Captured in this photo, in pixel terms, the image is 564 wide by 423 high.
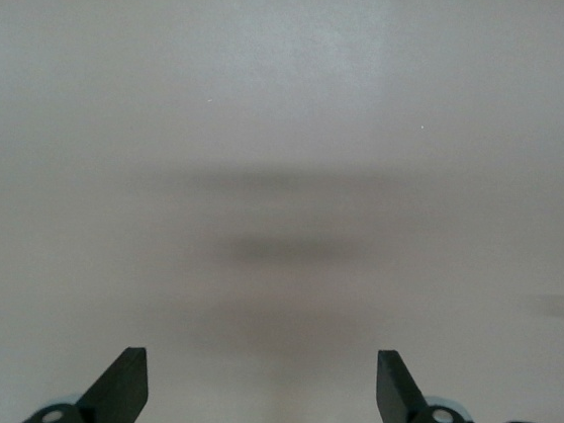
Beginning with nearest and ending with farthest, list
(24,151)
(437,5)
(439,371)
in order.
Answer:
(437,5) → (24,151) → (439,371)

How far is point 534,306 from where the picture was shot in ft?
1.83

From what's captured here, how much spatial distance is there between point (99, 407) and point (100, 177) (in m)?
0.47

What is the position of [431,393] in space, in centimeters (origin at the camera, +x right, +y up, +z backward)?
(23.3, -28.3, -60.4)

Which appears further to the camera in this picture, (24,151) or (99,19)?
(24,151)

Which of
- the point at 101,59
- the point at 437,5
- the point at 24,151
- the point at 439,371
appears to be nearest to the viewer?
the point at 437,5

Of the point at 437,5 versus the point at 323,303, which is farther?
the point at 323,303

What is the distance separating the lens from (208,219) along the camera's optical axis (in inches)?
21.35

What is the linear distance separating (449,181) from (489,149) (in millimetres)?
64

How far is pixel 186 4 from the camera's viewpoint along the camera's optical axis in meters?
0.47

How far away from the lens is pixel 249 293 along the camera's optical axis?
1.873 ft

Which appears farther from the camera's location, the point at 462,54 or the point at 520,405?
the point at 520,405

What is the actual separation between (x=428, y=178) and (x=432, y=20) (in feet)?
0.63

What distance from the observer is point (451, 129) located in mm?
496

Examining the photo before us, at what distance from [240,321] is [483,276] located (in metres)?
0.36

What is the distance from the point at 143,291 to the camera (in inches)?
22.72

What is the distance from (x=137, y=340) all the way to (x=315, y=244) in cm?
31.1

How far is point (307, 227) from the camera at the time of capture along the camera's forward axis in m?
0.54

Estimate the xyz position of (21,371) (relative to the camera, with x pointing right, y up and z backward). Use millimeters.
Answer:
(-413, -255, -624)

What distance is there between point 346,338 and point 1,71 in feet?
1.94

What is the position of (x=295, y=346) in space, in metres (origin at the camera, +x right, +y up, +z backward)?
(0.021, -0.204, -0.591)

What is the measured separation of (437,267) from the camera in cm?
54.8

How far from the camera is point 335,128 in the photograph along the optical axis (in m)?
0.50
